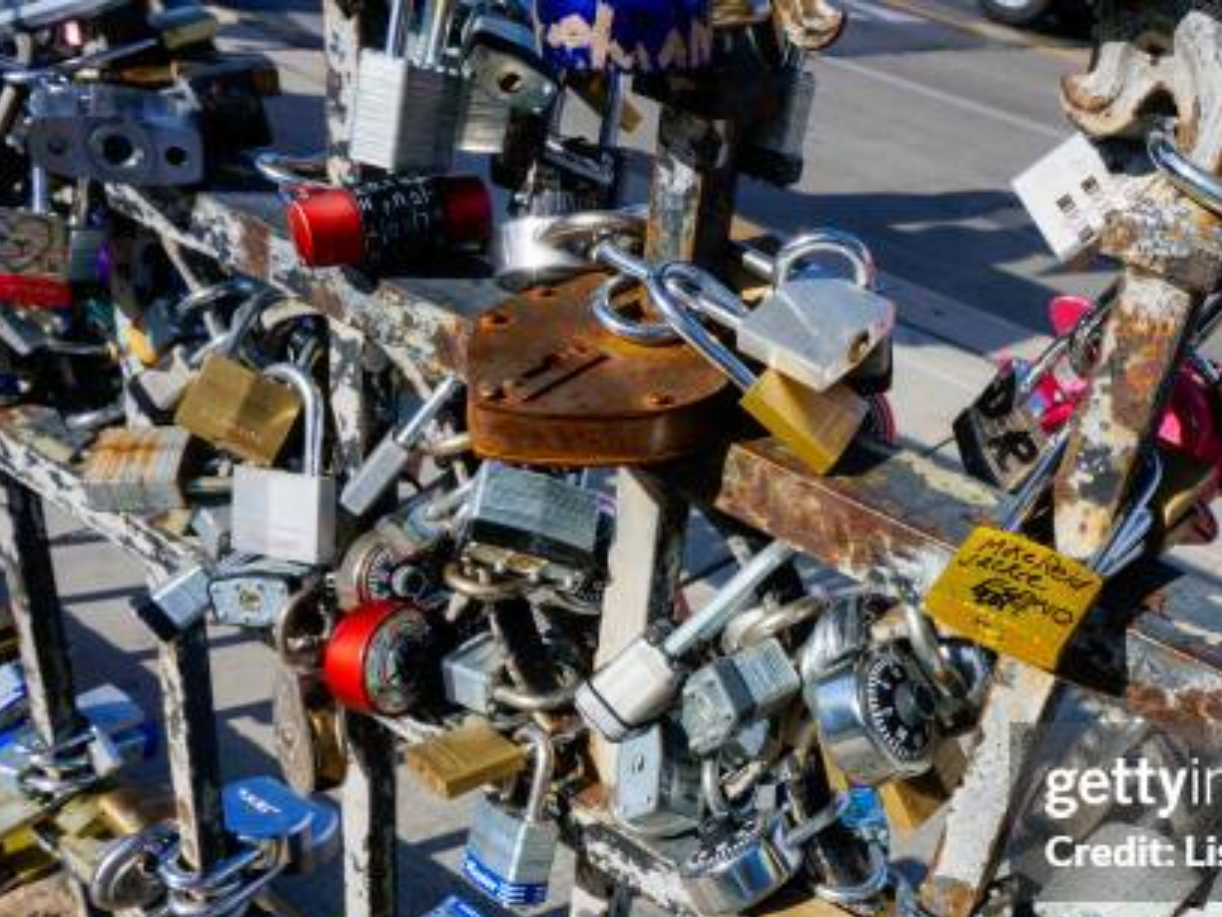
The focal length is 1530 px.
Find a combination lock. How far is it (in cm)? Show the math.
Position in the image: (870, 699)
Opposite edges: (828, 609), (906, 777)
Span in pixels = √((906 − 828)² + (777 − 609)²) = 185 px
Actual span ≈ 5.1 cm
Depth = focal length × actual span / span in pixels = 1530 × 5.1 / 185 = 42.2 cm
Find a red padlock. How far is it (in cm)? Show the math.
Position in the image: (387, 220)
Opposite edges: (292, 232), (492, 208)
Span in pixels = √((492 − 292)² + (232 − 208)²) = 201 px
Actual span ≈ 6.5 cm
Depth = focal length × actual span / span in pixels = 1530 × 6.5 / 201 = 49.5 cm
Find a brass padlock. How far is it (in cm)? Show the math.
Position in the image: (582, 388)
Opposite edges: (465, 358), (729, 424)
Span in pixels = √((729 − 465)² + (424 − 358)²) = 272 px
Actual span ≈ 7.2 cm
Depth = focal length × actual span / span in pixels = 1530 × 7.2 / 272 = 40.5 cm
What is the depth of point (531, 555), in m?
0.510
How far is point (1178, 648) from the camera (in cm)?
38.1
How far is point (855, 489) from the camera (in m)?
0.417
